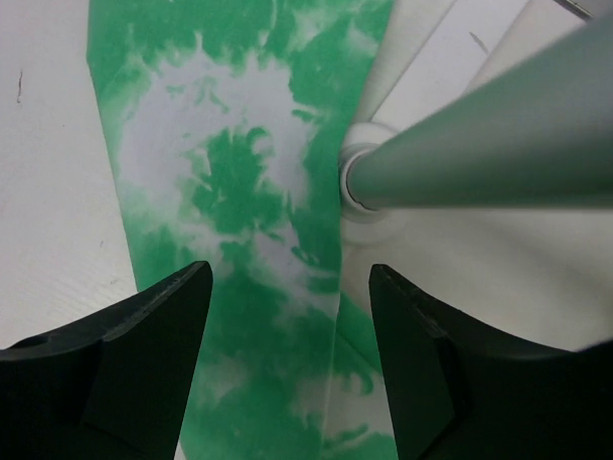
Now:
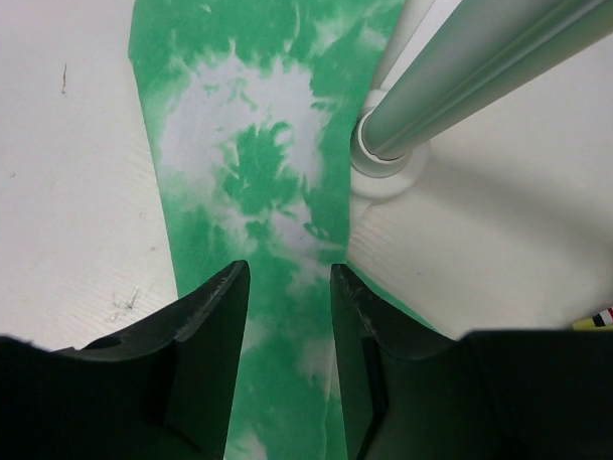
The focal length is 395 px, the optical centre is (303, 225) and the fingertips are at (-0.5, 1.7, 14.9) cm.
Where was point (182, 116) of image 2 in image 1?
[142, 123]
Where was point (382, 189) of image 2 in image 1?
[365, 237]
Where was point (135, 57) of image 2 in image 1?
[90, 59]
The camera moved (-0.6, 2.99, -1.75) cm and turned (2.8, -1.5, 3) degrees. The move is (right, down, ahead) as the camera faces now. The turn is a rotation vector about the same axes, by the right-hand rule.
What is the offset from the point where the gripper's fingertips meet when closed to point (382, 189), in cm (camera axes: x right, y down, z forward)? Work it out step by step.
In image 1: (365, 237)
Lens distortion: small
Without the rotation = (365, 237) rotated by (-2.8, 1.5, -3) degrees = (377, 253)
Parallax in y = 253 - 189 = 64 px
Pixels from centre = 253 - 225 = 28 px
Depth = (focal length · move down - pixels from centre · move ahead) / parallax = (395 · 2.99 - 28 · (-1.75)) / 64 = (1181.05 - (-49)) / 64 = 1230.05 / 64 = 19.2 cm
Right of the camera = (x - centre x) · depth / focal length = (382 - 303) · 19.2 / 395 = 3.8 cm
Down from the camera = (y - centre y) · depth / focal length = (189 - 225) · 19.2 / 395 = -1.7 cm
From the fingertips = (right, down, depth) - fingertips = (3.8, -1.7, 19.2) - (-0.5, 1.7, 14.9) = (4.3, -3.4, 4.3) cm
Between the fingers? no
